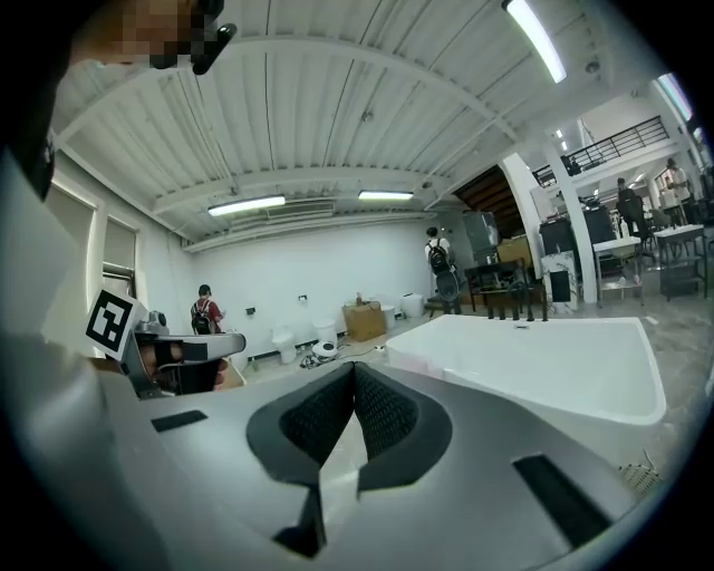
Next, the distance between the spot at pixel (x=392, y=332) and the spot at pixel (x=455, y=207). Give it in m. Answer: 4.11
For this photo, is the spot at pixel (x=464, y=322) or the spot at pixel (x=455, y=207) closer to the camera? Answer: spot at pixel (x=464, y=322)
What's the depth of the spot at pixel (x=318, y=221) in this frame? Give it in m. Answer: 3.29
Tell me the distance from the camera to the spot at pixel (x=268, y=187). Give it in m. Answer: 2.33
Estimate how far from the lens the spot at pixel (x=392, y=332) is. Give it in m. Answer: 3.14
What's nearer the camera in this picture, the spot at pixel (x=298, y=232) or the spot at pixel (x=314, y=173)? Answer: spot at pixel (x=314, y=173)
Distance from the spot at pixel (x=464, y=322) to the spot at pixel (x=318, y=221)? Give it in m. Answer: 3.09
